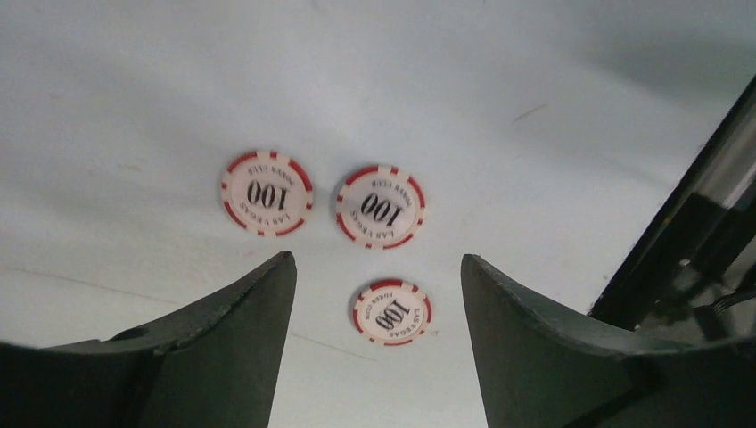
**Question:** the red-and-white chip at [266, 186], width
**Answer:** It measures about 4.0 cm.

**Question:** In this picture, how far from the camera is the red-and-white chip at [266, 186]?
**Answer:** Depth: 17.0 cm.

